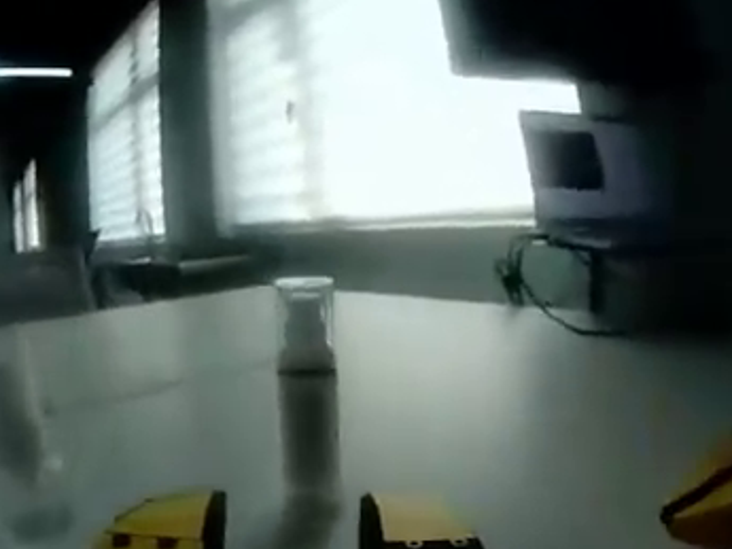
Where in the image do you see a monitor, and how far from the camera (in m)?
(556,3), 0.756 m

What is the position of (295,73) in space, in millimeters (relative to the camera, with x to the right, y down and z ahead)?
(-255, -833, 1735)

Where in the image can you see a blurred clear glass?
(20,429)

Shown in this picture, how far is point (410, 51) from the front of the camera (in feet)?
4.59

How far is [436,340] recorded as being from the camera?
61.7cm

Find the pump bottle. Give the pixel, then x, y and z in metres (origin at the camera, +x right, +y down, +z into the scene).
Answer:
(306, 388), at (-0.027, 0.053, 0.205)

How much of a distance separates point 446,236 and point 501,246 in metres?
0.19

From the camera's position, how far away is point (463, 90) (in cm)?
130.4

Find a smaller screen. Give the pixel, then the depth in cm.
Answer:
(576,172), 85.4 cm

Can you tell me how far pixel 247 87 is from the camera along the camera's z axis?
1.93 metres

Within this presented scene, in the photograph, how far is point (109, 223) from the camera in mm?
3022

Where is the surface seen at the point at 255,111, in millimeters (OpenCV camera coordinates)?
(-466, -739, 1910)

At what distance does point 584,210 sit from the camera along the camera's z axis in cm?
85.3

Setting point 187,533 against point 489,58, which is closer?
point 187,533

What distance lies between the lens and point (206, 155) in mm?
2157

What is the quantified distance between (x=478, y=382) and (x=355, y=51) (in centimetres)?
144.7

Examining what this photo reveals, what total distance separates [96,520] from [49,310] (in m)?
0.88

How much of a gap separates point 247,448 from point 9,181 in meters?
4.54

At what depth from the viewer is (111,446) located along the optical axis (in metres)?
0.28

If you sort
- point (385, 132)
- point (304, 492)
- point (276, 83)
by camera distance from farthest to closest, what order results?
point (276, 83) > point (385, 132) > point (304, 492)

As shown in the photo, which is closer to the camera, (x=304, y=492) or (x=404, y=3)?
(x=304, y=492)
